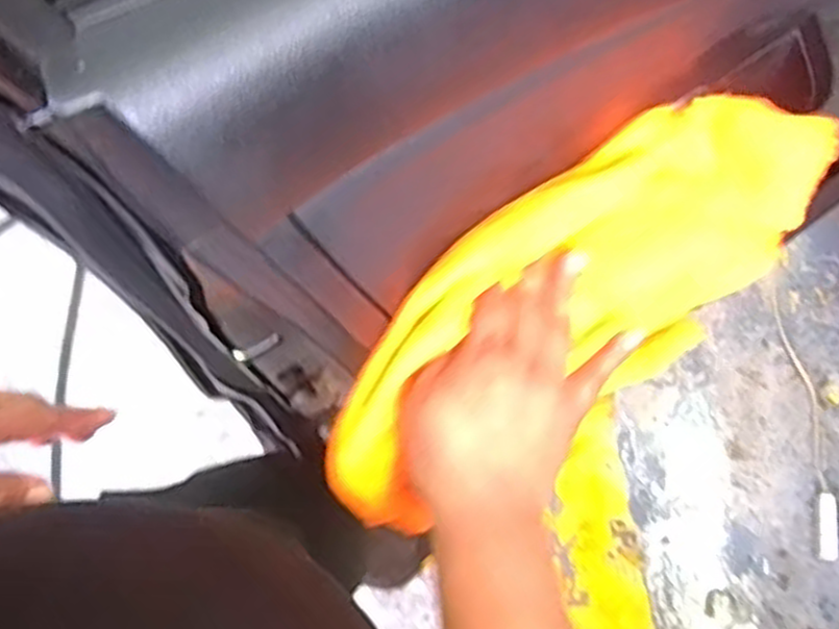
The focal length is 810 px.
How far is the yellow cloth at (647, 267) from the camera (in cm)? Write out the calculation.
Opposite edges: (336, 496), (838, 118)
Actual size ~ 41.5 cm
Apparent size = sqrt((838 - 336)**2 + (496 - 118)**2) = 628 px
Depth = focal length * actual size / apparent size = 810 * 41.5 / 628 = 53.5 cm
